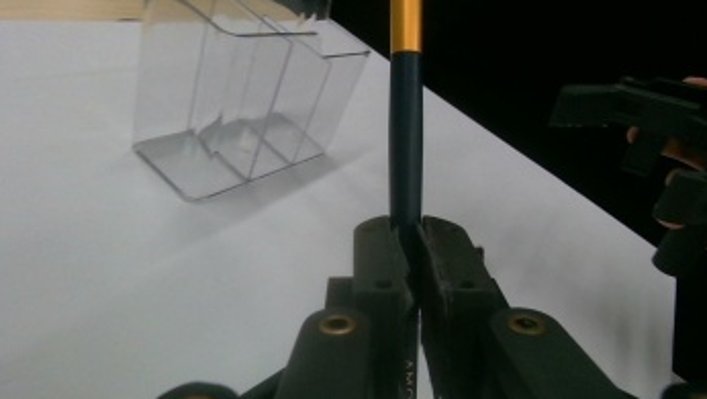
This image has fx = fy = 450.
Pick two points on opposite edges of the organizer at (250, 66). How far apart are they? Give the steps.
Physical span: about 12.8 cm
Opposite edges: (138, 86), (348, 97)
Span in the image = sqrt((348 - 138)^2 + (97 - 86)^2) = 210 px
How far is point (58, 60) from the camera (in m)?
0.289
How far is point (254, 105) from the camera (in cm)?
23.3
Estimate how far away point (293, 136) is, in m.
0.284
